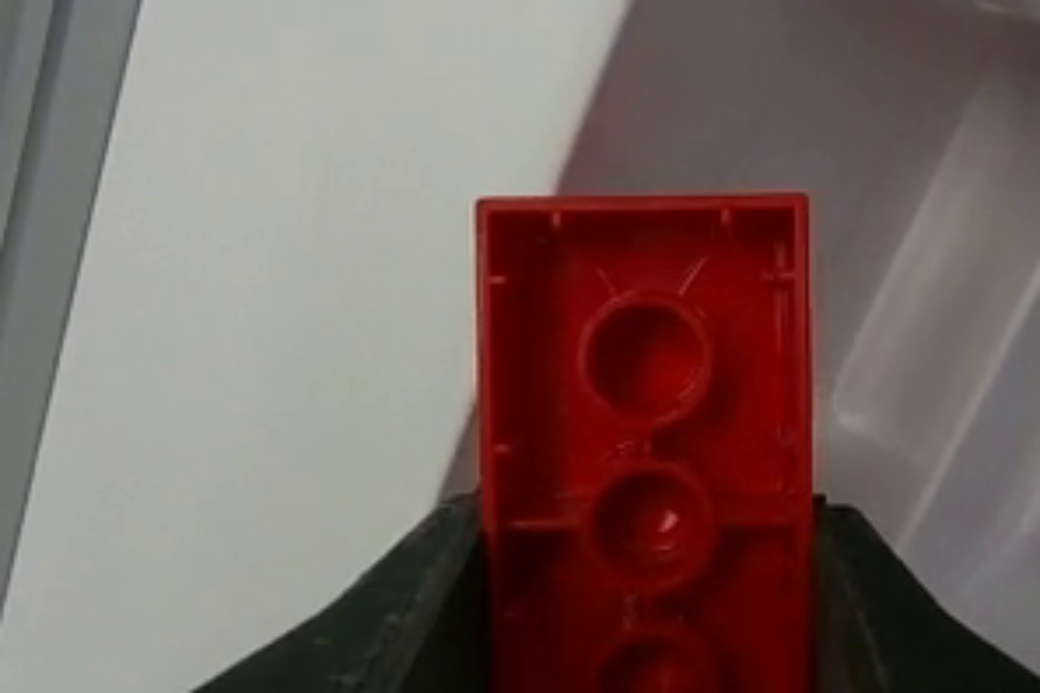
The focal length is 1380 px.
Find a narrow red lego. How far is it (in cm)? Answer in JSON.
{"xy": [642, 442], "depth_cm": 13.3}
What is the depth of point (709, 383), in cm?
13.0
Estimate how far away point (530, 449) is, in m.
0.133
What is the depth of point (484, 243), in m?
0.130
